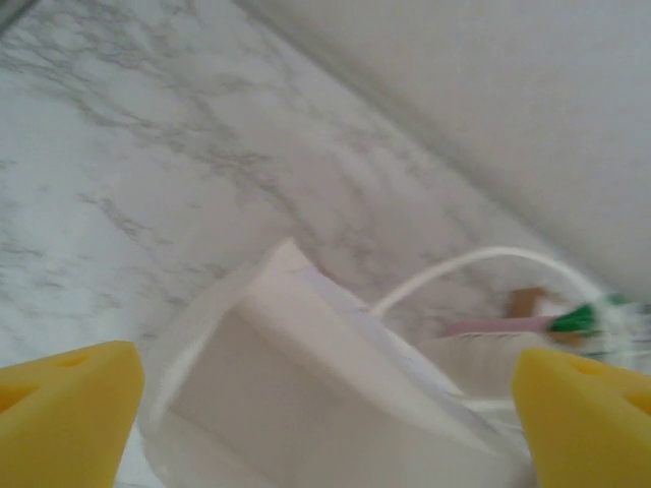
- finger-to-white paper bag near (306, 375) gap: 0.389 meters.
